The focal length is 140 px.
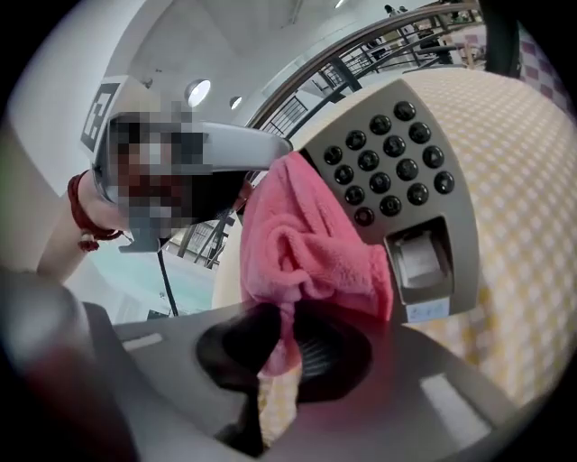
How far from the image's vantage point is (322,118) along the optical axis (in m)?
0.498

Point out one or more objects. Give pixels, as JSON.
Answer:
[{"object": "black keys", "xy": [394, 145]}]

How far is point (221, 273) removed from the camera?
54.0 cm

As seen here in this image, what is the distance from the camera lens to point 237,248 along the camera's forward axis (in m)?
0.535

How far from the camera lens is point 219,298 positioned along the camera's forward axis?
0.453 metres

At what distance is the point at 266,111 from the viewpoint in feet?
2.202
